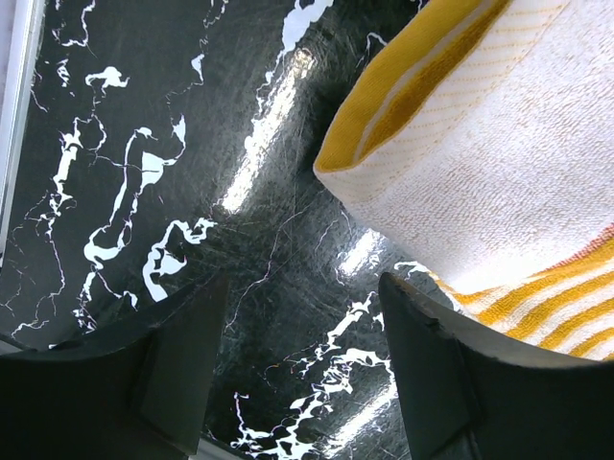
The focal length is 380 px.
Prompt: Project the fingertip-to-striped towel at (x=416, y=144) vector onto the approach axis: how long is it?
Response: 26 millimeters.

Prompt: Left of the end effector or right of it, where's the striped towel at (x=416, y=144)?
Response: Right.

